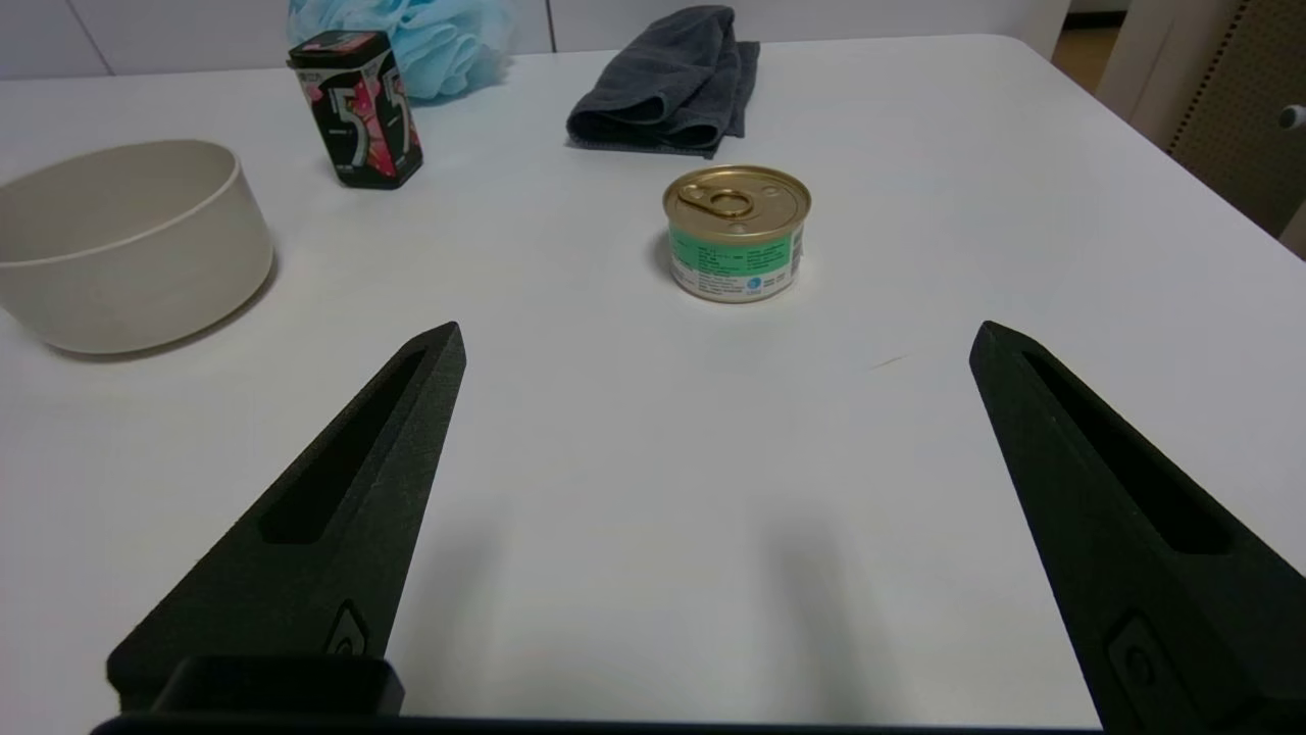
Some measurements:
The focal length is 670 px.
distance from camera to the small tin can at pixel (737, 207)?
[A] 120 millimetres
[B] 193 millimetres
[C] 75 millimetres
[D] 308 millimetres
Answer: D
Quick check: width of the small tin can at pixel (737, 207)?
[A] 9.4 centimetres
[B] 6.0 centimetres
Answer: B
